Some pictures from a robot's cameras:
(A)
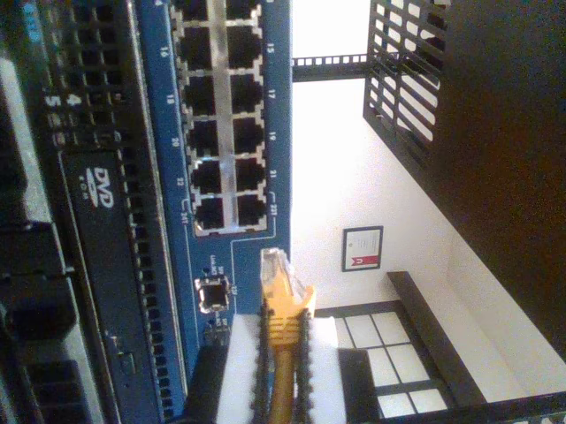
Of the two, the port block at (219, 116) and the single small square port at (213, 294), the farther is the single small square port.
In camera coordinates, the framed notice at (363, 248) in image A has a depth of 3524 mm.
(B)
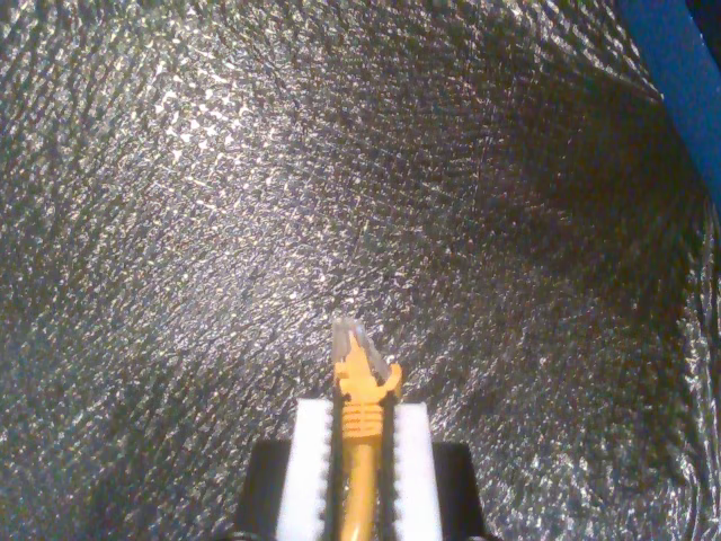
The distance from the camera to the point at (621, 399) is 332 mm.
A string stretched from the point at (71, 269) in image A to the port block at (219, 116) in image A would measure 69 mm.
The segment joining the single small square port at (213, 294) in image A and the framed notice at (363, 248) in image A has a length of 3368 mm.
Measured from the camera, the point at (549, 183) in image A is 286 mm away.
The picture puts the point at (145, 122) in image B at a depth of 339 mm.
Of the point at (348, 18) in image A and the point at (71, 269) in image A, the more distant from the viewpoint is the point at (348, 18) in image A.
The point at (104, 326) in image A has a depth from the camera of 188 mm.
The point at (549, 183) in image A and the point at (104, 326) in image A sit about 230 mm from each other.
